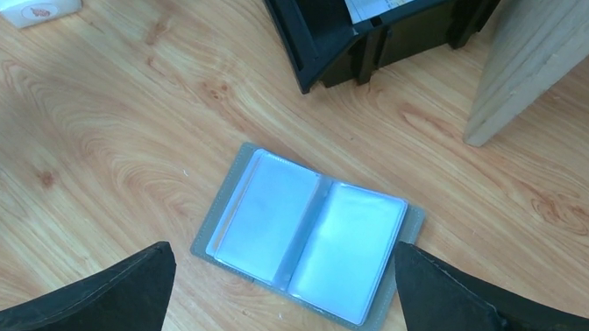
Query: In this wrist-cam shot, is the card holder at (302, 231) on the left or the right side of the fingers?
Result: right
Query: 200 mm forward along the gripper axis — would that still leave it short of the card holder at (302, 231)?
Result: No.
